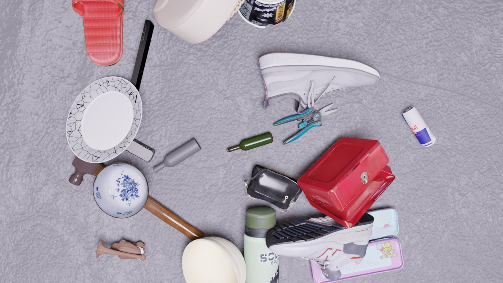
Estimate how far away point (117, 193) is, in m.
0.727
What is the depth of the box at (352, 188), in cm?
73.8
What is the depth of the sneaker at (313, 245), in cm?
74.7
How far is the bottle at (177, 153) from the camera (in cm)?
79.0
